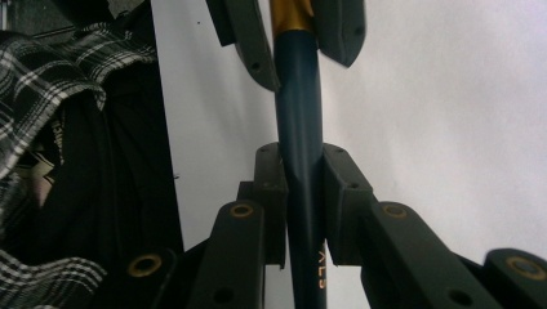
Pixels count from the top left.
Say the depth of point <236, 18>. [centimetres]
8.0
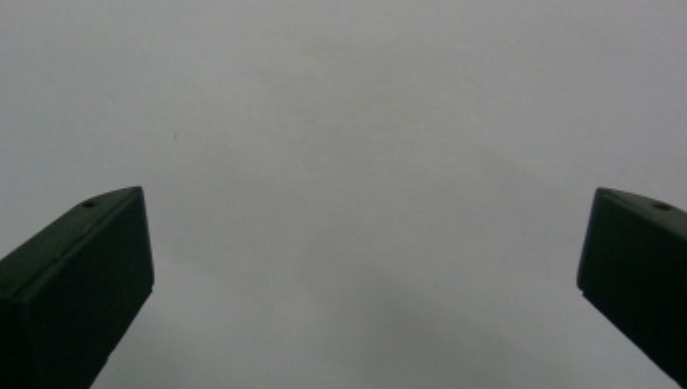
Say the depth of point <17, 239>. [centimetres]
15.2
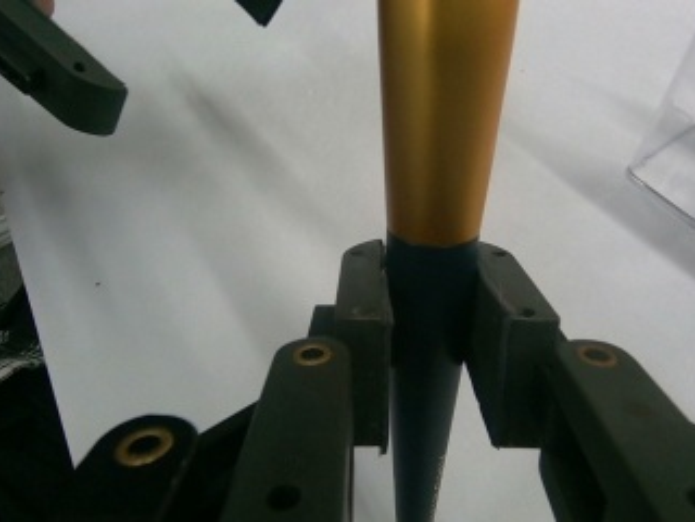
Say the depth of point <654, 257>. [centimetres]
20.2
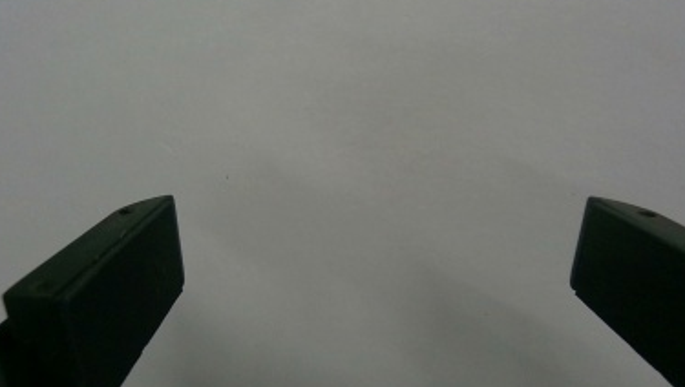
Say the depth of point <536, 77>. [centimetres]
17.0
